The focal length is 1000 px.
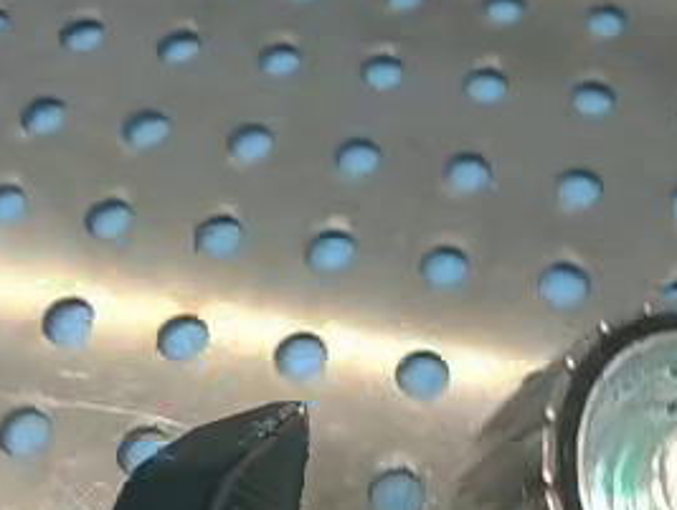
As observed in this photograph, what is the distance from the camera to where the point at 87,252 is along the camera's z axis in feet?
0.47

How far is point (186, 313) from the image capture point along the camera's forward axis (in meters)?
0.14

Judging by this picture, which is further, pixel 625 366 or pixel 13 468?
pixel 13 468

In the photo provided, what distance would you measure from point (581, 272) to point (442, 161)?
0.03 m

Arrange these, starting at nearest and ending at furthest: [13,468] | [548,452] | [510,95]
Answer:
[548,452] < [13,468] < [510,95]

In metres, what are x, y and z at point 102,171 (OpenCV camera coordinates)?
(-0.033, -0.012, 0.149)

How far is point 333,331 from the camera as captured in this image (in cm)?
13.2

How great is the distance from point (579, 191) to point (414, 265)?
0.03m

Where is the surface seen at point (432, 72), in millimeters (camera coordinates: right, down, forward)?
(15, -28, 154)

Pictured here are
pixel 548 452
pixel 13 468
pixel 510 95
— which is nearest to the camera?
pixel 548 452

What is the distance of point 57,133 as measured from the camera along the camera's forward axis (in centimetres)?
15.4

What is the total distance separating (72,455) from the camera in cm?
12.6

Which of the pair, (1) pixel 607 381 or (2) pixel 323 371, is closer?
(1) pixel 607 381

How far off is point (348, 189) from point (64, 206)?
40 mm

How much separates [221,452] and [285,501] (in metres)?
0.01

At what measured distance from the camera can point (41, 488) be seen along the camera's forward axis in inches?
4.89

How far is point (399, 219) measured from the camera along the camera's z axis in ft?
0.46

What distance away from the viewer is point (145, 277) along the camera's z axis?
0.14 m

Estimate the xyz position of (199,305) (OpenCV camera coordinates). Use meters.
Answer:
(-0.018, 0.007, 0.136)

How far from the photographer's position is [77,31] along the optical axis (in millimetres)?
168

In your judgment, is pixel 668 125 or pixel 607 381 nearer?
pixel 607 381

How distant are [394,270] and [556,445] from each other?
2.06 inches
